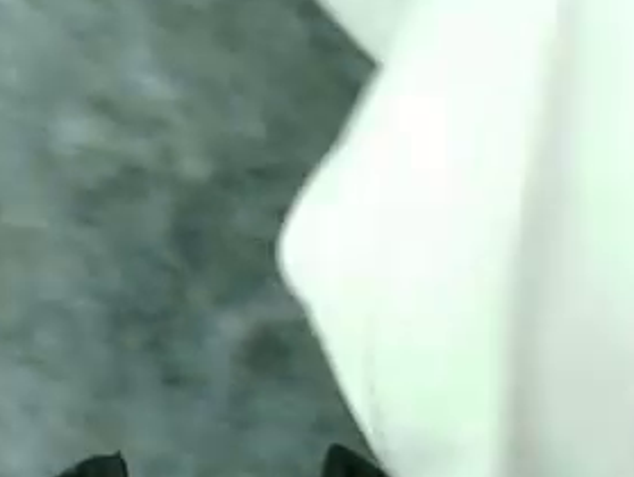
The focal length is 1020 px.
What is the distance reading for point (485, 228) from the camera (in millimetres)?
126

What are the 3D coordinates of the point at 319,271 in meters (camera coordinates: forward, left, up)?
(0.128, 0.000, -0.004)

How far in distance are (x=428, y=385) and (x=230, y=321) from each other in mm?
31

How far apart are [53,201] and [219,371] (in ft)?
0.110

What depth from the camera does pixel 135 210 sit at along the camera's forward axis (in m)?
0.142

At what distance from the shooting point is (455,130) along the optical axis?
4.98 inches

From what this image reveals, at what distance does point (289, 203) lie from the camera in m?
0.144

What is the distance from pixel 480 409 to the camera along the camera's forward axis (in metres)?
0.129

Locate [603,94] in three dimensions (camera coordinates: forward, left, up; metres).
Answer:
(0.128, -0.033, 0.017)

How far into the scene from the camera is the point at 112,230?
0.141 metres

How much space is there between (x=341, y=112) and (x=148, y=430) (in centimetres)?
5.2

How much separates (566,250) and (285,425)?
0.149 feet

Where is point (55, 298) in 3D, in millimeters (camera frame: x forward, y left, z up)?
(141, 37, -8)

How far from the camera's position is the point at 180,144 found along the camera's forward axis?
14.2cm

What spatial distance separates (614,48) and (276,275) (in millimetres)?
51

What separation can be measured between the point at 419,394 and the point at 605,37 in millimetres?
47

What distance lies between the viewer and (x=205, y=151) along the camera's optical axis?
0.142m

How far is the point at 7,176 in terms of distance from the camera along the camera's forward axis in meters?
0.140
